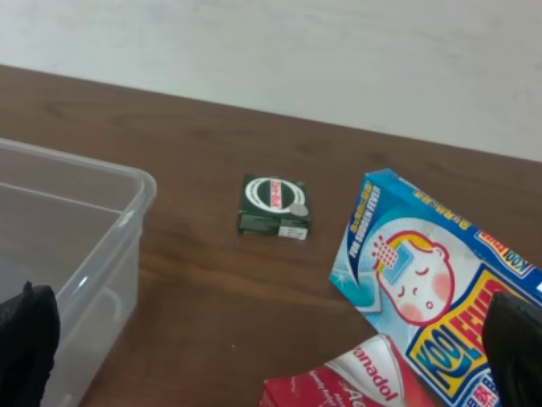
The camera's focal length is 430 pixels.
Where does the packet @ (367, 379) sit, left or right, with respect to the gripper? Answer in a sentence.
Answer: Relative to my fingers, the packet @ (367, 379) is on my right.
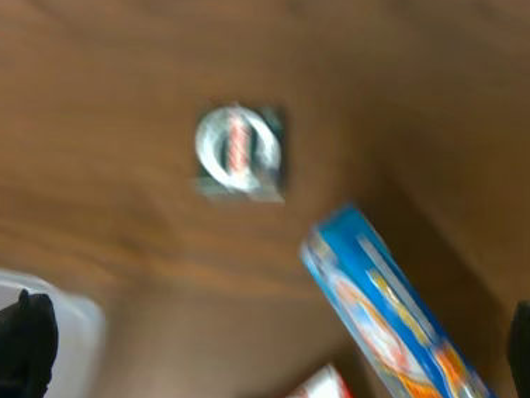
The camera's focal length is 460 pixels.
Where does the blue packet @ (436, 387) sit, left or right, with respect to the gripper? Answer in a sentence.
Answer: Relative to my fingers, the blue packet @ (436, 387) is on my right.
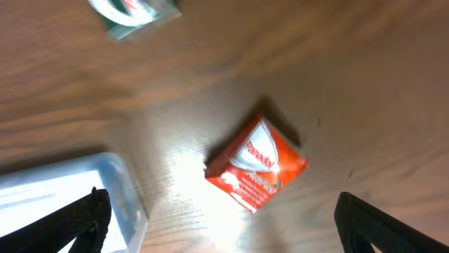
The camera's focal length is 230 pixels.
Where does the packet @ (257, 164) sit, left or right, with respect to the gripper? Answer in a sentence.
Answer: Relative to my fingers, the packet @ (257, 164) is on my right.
